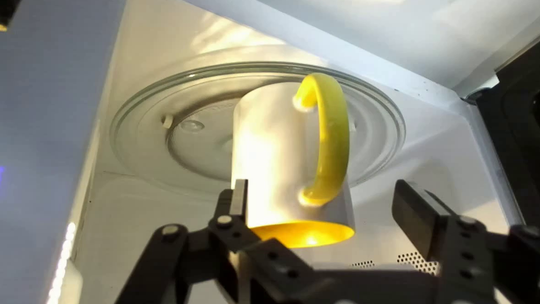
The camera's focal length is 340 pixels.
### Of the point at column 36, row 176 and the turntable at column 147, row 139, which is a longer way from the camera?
The turntable at column 147, row 139.

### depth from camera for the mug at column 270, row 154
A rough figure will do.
About 8 in.

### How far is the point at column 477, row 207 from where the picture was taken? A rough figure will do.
About 11 in.

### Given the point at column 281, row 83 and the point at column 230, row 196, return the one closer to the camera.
The point at column 230, row 196.

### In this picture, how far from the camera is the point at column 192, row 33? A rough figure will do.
About 8 in.

